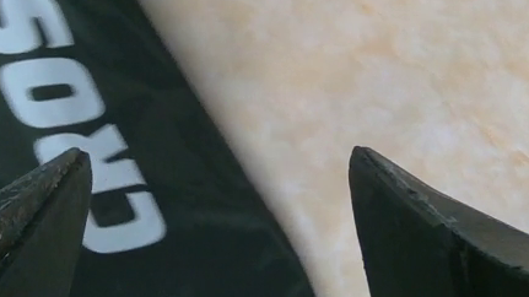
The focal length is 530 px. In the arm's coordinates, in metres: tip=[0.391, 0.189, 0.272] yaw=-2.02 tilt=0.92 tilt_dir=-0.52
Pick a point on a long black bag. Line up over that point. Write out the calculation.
Long black bag: pixel (7, 66)
Where the gripper would land: (193, 129)
Error right in the picture ~ -0.108 m
Error up in the picture ~ 0.037 m
Picture right, in the arm's axes = (cos(yaw), sin(yaw)) = (cos(-2.02), sin(-2.02)) = (-0.434, -0.901)
Picture up, in the arm's axes = (-sin(yaw), cos(yaw)) = (0.901, -0.434)
Move = error right * picture right + error up * picture up = -0.108 * (-0.434, -0.901) + 0.037 * (0.901, -0.434) = (0.080, 0.081) m
Goal = tip + move = (0.391, 0.189) + (0.080, 0.081) = (0.471, 0.270) m
Length of the move = sqrt(0.080**2 + 0.081**2) = 0.114 m
Lined up already (within 0.02 m)? 0.114 >= 0.02, so no
